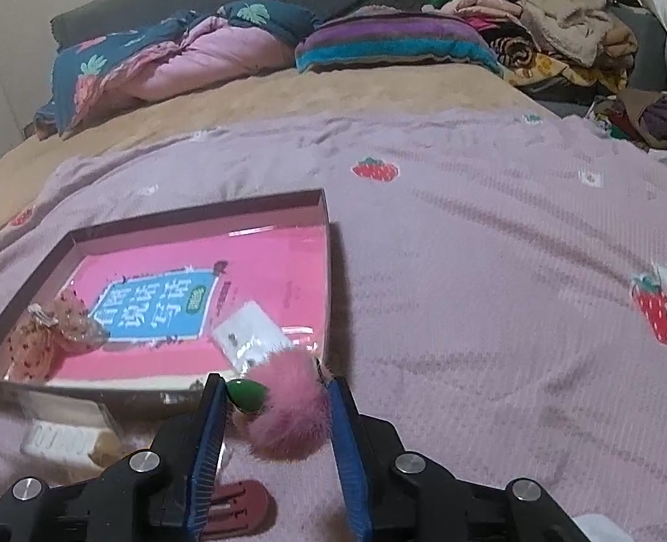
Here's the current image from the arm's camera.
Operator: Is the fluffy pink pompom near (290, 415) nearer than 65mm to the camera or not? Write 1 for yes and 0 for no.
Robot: 0
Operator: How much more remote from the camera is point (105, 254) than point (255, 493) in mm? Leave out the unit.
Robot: 222
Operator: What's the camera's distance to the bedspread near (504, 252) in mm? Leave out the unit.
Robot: 321
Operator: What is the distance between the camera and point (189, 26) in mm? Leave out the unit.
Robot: 1178
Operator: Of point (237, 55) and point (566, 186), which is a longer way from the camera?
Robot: point (237, 55)
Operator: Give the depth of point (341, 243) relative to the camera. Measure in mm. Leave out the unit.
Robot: 357
